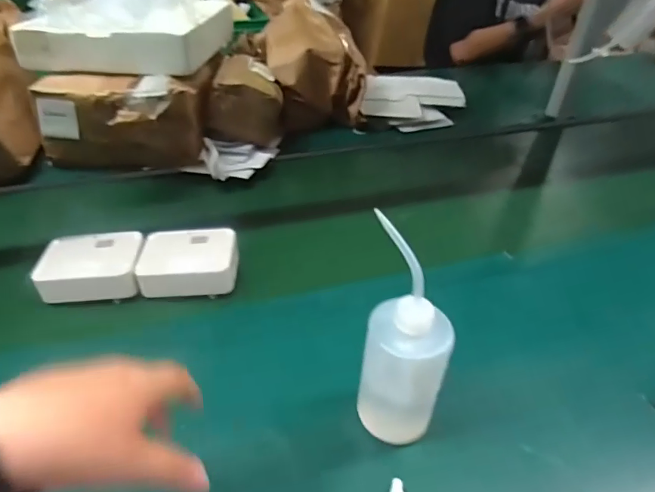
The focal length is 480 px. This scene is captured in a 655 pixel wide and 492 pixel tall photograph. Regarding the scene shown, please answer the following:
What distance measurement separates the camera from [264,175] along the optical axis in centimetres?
91.0

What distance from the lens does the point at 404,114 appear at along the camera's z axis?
1072 mm

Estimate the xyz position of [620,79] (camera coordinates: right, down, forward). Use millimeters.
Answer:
(902, -515, 1502)

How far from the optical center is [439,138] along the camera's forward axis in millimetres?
1103

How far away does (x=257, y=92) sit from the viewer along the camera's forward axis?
885mm

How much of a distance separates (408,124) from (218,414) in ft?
2.605

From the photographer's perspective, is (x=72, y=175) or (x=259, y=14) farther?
(x=259, y=14)

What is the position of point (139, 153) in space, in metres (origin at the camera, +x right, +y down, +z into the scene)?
(-0.370, -0.182, 0.921)

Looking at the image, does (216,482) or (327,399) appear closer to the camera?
(216,482)

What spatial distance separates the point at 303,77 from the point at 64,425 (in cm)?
87.6

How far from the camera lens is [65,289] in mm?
609

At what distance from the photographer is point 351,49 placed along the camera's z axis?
103.2cm

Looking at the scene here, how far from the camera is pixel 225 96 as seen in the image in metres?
0.892

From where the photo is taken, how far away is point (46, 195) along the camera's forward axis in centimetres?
85.8

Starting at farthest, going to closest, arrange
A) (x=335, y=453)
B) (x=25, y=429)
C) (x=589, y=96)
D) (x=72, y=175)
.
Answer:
(x=589, y=96) → (x=72, y=175) → (x=335, y=453) → (x=25, y=429)

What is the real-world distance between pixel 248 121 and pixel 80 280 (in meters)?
0.458

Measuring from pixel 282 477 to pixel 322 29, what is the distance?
2.861 ft

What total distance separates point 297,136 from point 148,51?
35.9 centimetres

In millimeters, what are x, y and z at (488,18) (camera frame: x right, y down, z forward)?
(503, -713, 1506)

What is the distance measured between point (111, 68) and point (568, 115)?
102.9 centimetres

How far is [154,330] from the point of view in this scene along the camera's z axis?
57.2cm

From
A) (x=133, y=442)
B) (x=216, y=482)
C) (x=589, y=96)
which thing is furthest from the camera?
(x=589, y=96)
